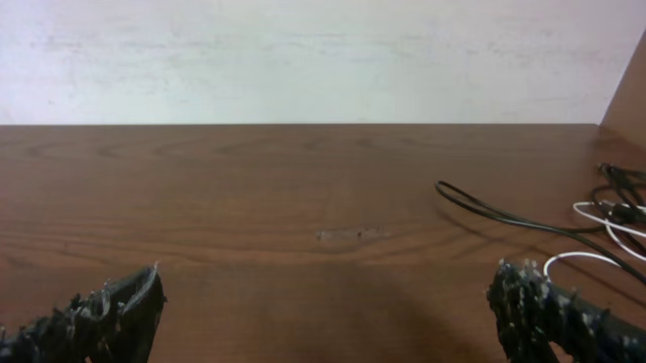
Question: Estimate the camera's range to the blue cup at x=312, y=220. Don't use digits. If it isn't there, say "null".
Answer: null

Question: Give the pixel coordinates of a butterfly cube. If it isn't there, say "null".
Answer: null

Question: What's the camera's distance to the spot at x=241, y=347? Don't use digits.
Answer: two hundred fifty millimetres

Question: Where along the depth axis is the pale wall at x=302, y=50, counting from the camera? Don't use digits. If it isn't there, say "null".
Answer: five hundred fifty-five millimetres

